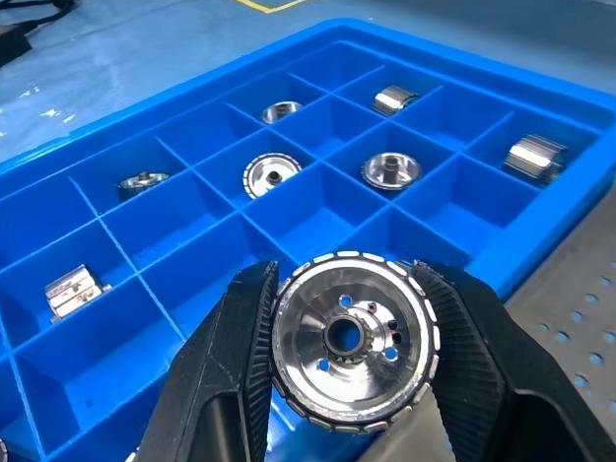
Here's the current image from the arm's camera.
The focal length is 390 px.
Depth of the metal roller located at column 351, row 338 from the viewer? About 8.4 cm from the camera.
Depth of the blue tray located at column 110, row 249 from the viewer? About 20.9 cm from the camera.
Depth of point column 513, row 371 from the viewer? About 6.1 cm from the camera.
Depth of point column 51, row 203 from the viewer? About 22.0 cm from the camera.
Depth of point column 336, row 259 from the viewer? About 8.8 cm from the camera.
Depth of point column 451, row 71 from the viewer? About 25.4 cm from the camera.
